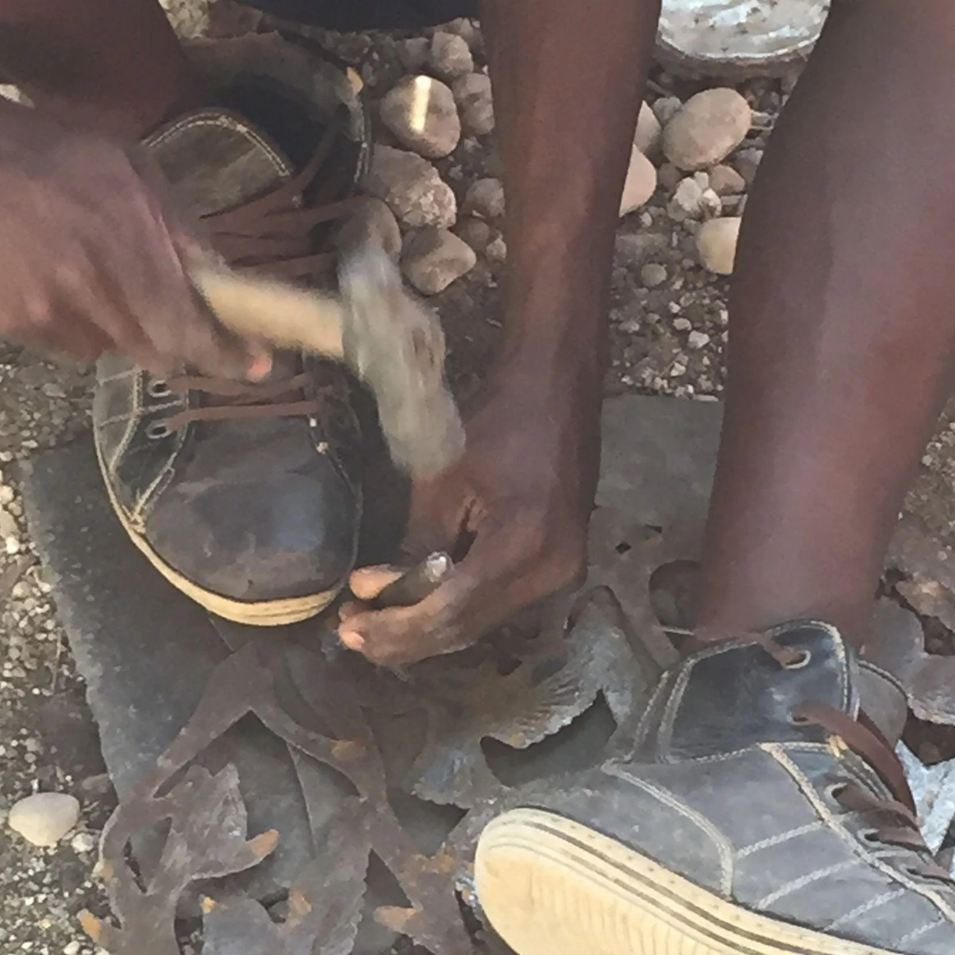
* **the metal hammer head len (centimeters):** 9.0
